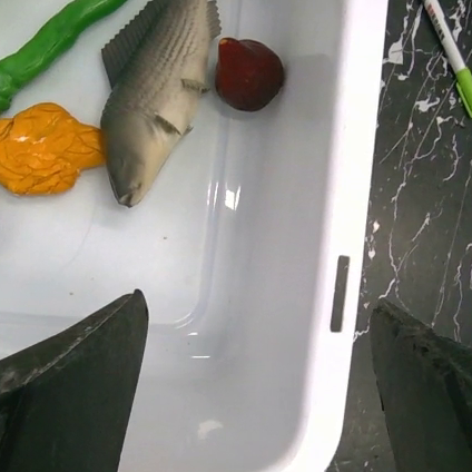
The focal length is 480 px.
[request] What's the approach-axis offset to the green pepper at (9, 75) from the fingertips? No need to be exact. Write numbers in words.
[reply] twenty-two centimetres
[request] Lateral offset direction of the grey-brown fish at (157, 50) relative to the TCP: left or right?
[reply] left
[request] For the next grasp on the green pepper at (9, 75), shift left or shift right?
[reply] left
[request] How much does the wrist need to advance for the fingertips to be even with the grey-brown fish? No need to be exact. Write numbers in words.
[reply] twenty-three centimetres
